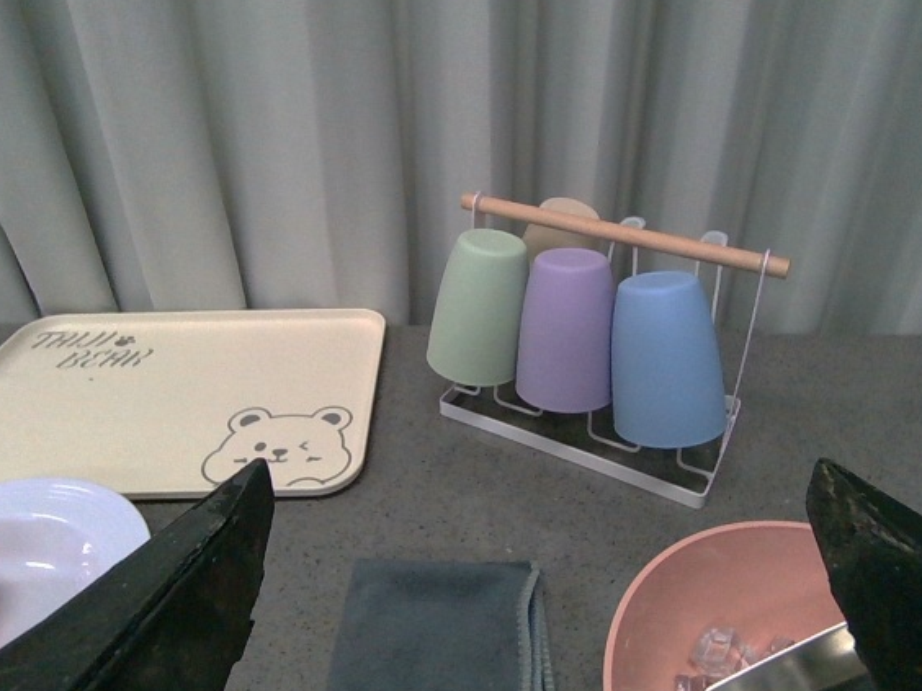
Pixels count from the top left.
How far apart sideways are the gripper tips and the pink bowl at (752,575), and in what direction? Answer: 137 millimetres to the right
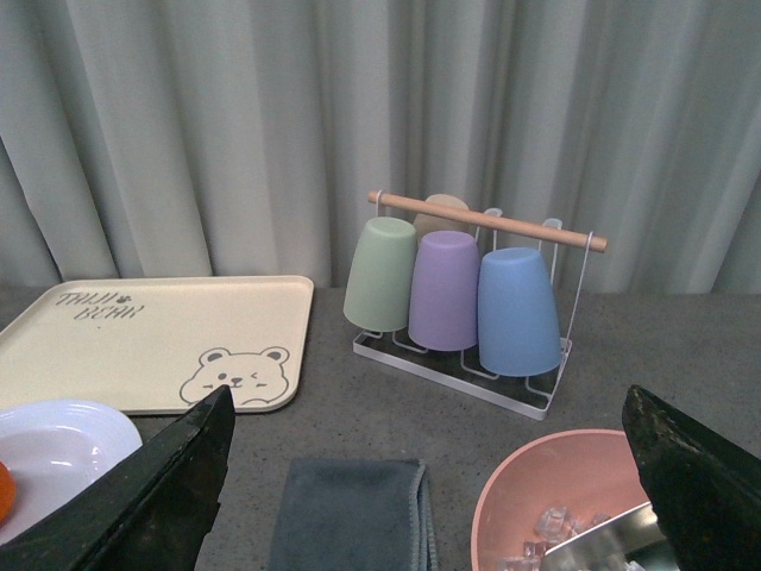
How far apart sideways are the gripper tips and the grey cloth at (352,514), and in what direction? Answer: 31 millimetres to the left
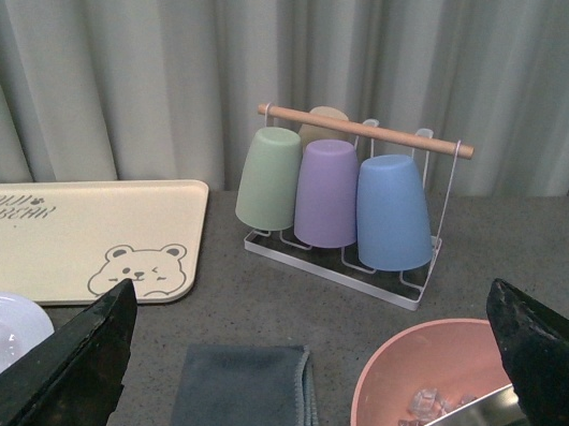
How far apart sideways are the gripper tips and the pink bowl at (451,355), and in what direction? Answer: 137 millimetres to the right
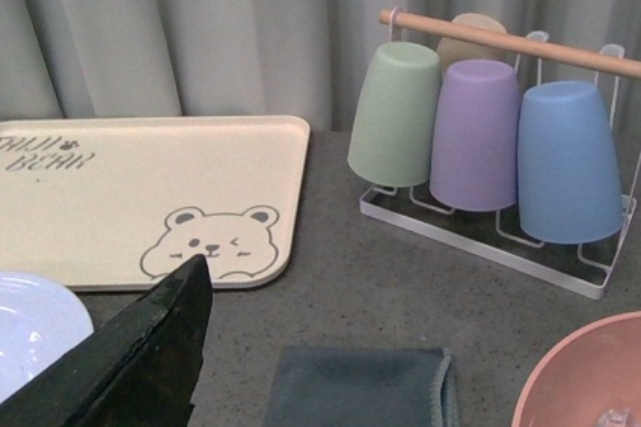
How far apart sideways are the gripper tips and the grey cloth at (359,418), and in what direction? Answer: 31 millimetres to the left
